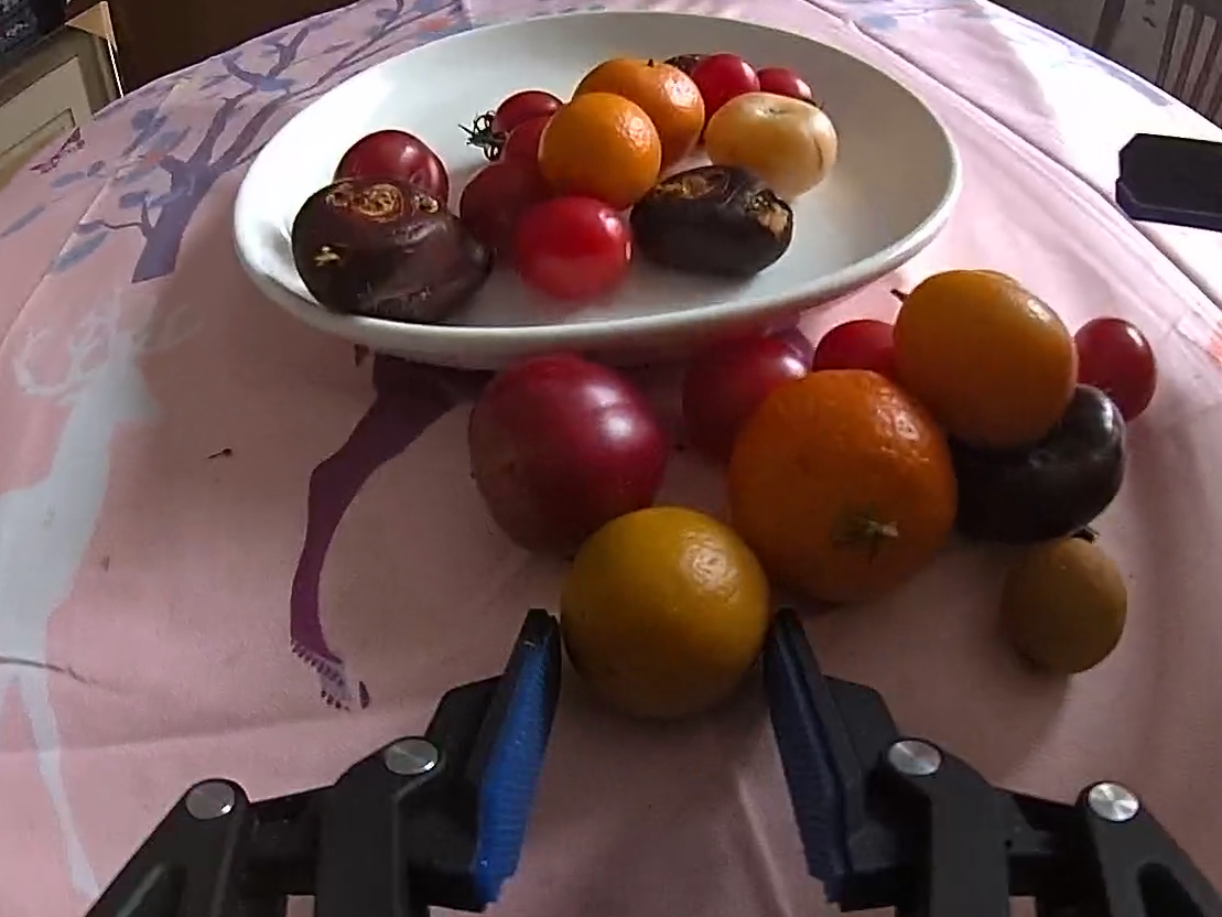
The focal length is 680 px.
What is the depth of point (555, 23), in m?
0.287
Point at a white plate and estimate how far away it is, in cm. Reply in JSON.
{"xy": [933, 177], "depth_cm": 19.3}
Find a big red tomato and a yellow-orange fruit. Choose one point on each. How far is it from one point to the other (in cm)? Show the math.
Big red tomato: at (564, 455), depth ≈ 12.4 cm
Yellow-orange fruit: at (662, 607), depth ≈ 10.6 cm
Gap across the image ≈ 3.0 cm
Depth gap = 12.4 - 10.6 = 1.8 cm
Total distance = √(gap across the image² + depth gap²) = √(3.0² + 1.8²) = 3.5 cm
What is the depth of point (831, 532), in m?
0.115
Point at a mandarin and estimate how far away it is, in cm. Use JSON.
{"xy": [839, 482], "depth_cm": 11.4}
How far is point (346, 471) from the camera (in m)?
0.161
